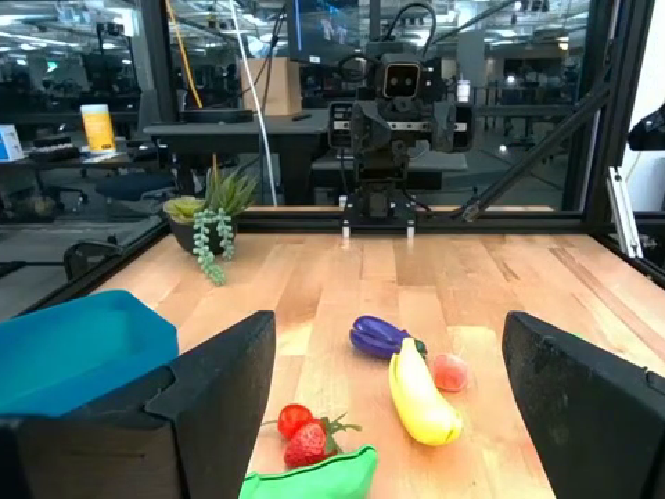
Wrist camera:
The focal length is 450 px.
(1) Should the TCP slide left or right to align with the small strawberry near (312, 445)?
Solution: Left.
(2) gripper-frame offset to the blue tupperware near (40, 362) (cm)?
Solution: Left by 27.3 cm / down by 15.8 cm / forward by 22.3 cm.
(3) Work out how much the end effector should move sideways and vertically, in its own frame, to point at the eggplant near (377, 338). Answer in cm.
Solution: Right by 1.2 cm / down by 15.4 cm.
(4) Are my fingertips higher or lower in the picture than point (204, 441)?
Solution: Higher.
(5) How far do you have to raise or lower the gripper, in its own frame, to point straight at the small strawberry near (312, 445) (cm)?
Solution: Down by 15.6 cm.
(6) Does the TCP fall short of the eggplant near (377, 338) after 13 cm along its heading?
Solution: Yes.
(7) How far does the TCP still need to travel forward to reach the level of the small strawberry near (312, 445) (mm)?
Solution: ~129 mm.
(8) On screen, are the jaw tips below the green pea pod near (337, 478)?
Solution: No.
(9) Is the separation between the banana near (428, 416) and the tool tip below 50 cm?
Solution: Yes.
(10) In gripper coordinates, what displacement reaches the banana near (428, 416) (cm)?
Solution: Right by 4.0 cm / down by 14.6 cm / forward by 14.5 cm.
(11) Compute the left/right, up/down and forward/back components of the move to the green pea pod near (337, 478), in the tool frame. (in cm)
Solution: Left by 1.9 cm / down by 15.1 cm / forward by 9.8 cm.
